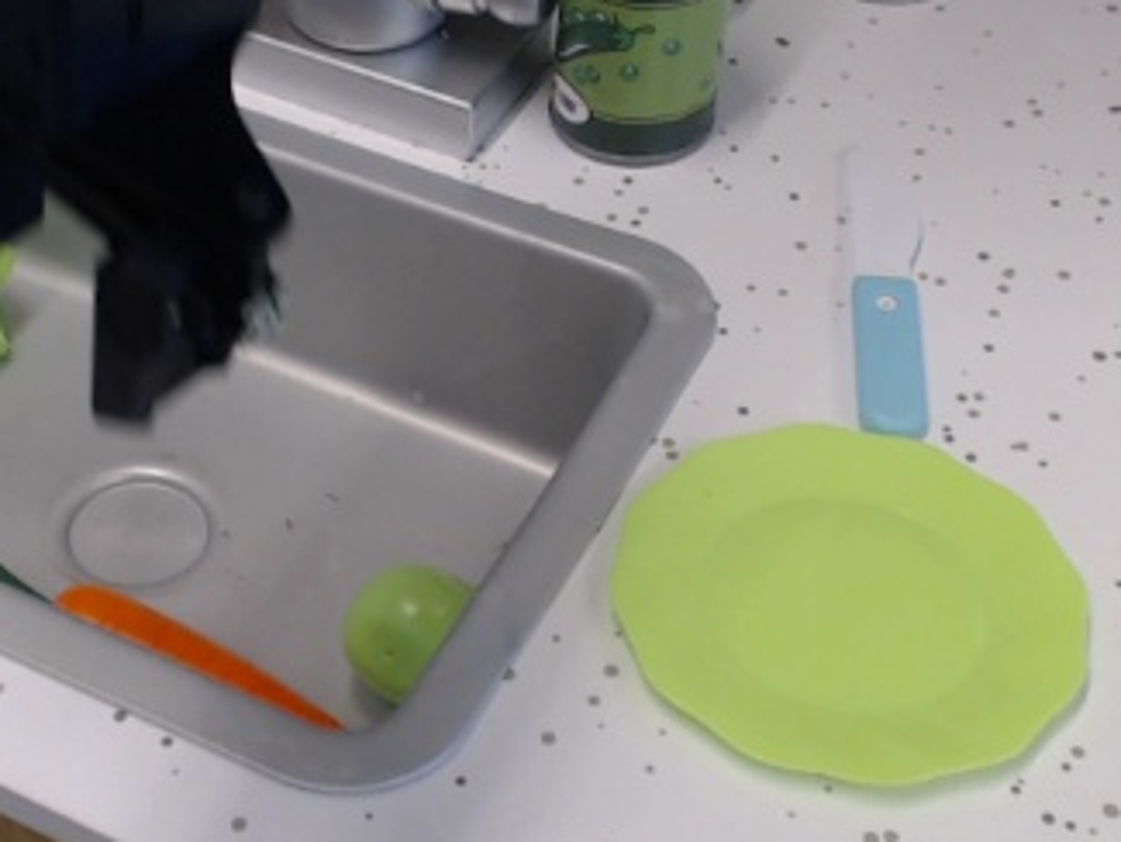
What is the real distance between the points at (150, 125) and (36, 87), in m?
0.02
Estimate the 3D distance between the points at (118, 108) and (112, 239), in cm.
2.2
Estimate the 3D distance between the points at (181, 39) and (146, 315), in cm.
4.6
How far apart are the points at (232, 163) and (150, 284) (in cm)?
2.4
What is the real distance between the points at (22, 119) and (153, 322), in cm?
3.9
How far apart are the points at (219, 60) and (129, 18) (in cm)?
2.3
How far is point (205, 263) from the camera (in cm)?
34.5
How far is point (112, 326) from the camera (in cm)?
35.4
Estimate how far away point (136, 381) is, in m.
0.36
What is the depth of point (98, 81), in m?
0.33
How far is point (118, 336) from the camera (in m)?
0.35
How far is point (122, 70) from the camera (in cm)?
33.7
